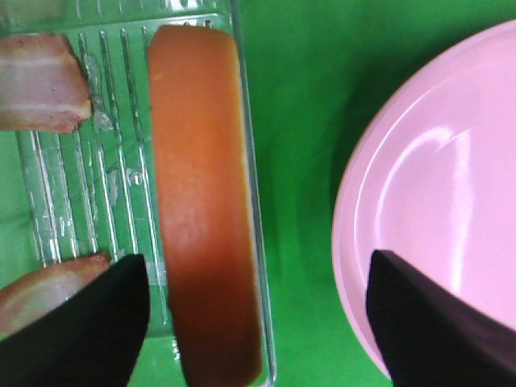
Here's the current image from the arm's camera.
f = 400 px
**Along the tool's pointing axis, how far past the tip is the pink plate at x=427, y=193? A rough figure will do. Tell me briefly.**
9 cm or so.

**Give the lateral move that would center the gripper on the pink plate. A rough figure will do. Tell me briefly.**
Should be 9 cm to the right.

